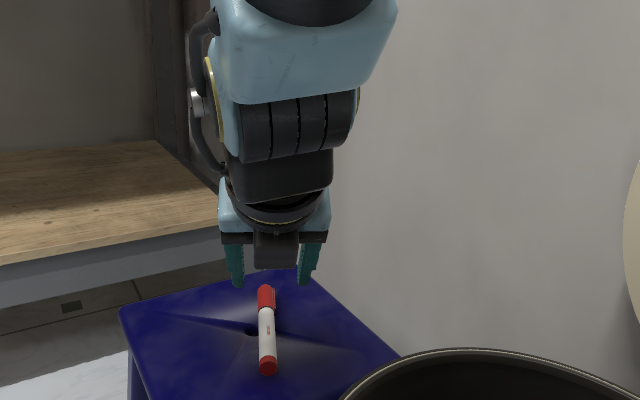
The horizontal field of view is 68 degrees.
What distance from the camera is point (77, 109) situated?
1.165 meters

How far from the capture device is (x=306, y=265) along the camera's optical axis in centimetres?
43.1

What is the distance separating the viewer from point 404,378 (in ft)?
1.089

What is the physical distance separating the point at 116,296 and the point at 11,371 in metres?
0.242

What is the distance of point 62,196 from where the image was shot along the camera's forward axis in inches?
32.96

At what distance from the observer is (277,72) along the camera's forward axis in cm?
18.4

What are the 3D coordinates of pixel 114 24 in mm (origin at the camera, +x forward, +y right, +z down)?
(1146, -495, -423)

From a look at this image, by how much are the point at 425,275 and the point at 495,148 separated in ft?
0.627

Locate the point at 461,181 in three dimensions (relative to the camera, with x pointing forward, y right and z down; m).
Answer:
(0.519, 0.154, -0.020)

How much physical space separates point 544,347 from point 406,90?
1.038 feet

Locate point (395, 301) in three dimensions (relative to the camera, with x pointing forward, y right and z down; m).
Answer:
(0.651, 0.103, 0.139)

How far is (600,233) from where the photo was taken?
399 millimetres

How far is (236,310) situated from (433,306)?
24.0cm

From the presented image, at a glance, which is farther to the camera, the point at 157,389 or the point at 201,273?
the point at 201,273

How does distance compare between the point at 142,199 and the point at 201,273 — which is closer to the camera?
the point at 142,199

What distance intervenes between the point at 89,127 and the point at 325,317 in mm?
933

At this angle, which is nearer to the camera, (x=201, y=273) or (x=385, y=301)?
(x=385, y=301)

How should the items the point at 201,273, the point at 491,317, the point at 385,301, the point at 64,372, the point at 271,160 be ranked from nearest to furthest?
the point at 271,160
the point at 491,317
the point at 385,301
the point at 64,372
the point at 201,273

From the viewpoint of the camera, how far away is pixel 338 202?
735mm

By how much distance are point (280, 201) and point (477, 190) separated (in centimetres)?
27.7

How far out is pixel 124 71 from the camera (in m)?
1.192

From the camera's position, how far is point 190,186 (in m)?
0.918

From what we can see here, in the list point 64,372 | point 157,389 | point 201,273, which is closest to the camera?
point 157,389
